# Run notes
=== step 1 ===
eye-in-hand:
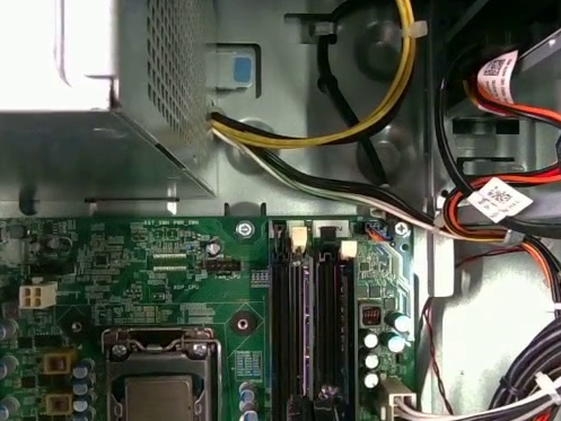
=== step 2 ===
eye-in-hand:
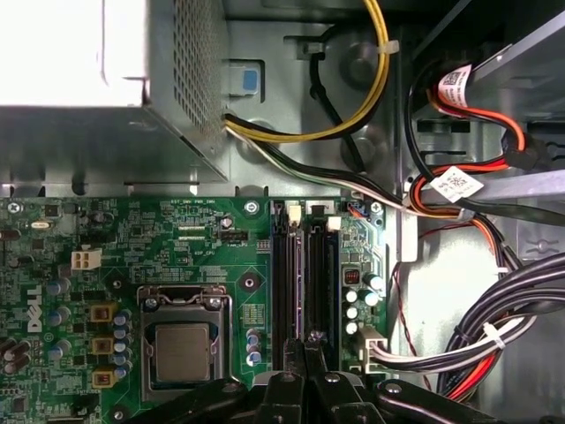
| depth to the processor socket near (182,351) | 195 mm |
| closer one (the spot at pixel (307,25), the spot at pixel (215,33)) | The spot at pixel (215,33) |
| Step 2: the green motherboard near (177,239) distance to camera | 201 mm |
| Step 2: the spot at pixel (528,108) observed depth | 188 mm |
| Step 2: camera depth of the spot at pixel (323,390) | 95 mm |
